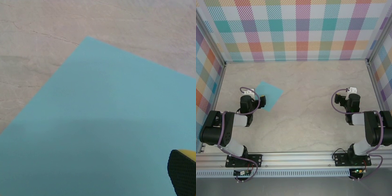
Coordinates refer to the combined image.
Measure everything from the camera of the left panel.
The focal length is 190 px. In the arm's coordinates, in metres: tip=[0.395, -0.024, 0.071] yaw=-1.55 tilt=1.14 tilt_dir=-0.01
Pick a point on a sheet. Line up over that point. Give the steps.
Sheet: at (116, 132)
Where the gripper would land: (72, 184)
Gap right in the picture ≈ 0.038 m
Gap up in the picture ≈ 0.041 m
Picture right, in the arm's axes = (cos(yaw), sin(yaw)) = (cos(-1.55), sin(-1.55)) = (0.021, -1.000)
Picture up, in the arm's axes = (-sin(yaw), cos(yaw)) = (1.000, 0.021)
Move = gap right × picture right + gap up × picture up = 0.038 × (0.021, -1.000) + 0.041 × (1.000, 0.021) = (0.042, -0.037) m
New position = tip + move = (0.395, -0.024) + (0.042, -0.037) = (0.437, -0.061) m
Distance to move = √(0.042² + (-0.037)²) = 0.056 m
Lined up already (within 0.02 m)? 0.056 ≥ 0.02, so no
